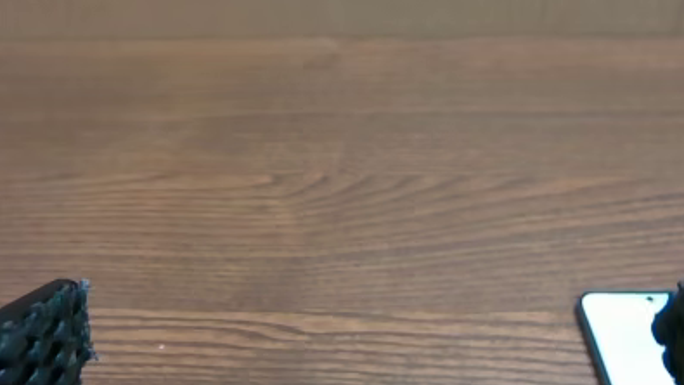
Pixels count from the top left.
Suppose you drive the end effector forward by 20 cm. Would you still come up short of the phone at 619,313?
Nope
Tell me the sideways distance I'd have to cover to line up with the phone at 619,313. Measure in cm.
Right by 13.5 cm
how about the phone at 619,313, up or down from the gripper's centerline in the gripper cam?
Down
